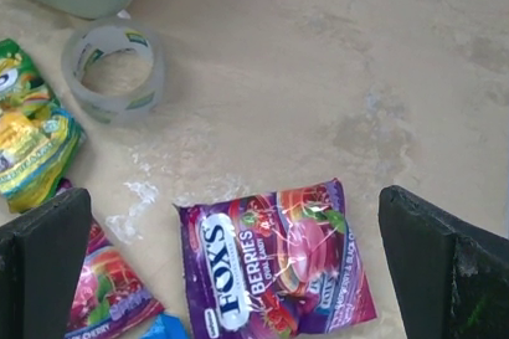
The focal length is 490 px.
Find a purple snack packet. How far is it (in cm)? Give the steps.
Location: (272, 262)
Endpoints: (187, 289), (356, 244)
Size in pixels = sqrt((356 - 187)^2 + (289 - 244)^2) = 175 px
Physical size: about 14.5 cm
Depth = focal length * physical size / size in pixels = 490 * 14.5 / 175 = 40.6 cm
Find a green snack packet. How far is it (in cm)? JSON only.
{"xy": [1, 132], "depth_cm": 41.1}
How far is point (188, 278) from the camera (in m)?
0.405
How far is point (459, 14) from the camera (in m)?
0.573
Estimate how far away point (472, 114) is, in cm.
52.0
